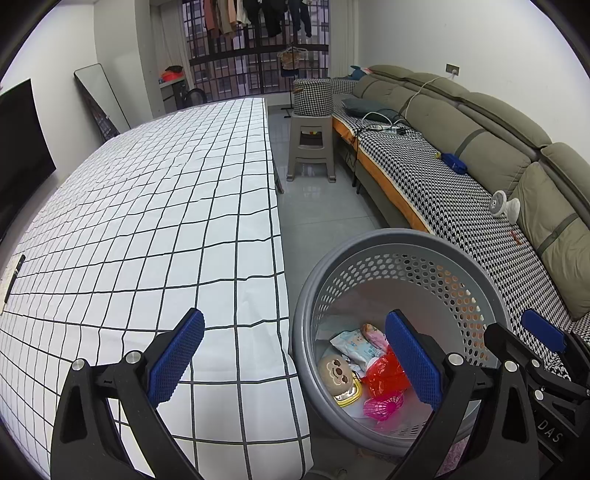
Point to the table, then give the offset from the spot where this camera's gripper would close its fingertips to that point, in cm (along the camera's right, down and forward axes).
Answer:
[166,207], offset (-18.7, -9.2, 15.6)

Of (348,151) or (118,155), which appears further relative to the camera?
(348,151)

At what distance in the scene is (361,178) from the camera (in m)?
1.33

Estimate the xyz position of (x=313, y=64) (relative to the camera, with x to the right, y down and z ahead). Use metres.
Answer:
(0.299, -2.987, 2.804)

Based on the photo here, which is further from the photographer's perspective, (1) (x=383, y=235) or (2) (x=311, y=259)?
(2) (x=311, y=259)

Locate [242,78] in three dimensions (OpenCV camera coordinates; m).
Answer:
(-0.872, -2.750, 2.876)

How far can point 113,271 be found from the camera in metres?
0.21

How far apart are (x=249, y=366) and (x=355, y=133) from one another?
1.39 meters

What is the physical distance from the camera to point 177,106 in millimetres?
2338

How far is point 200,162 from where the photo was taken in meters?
0.37

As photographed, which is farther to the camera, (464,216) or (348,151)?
(348,151)

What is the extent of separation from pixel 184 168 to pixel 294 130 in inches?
49.66

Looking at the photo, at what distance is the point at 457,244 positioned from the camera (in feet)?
1.98

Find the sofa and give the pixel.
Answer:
[461, 177]

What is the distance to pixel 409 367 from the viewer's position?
78 millimetres

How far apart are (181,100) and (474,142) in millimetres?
3306

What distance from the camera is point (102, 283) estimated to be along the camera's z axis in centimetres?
19.7

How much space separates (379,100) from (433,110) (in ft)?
2.41

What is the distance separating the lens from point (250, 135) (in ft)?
1.49
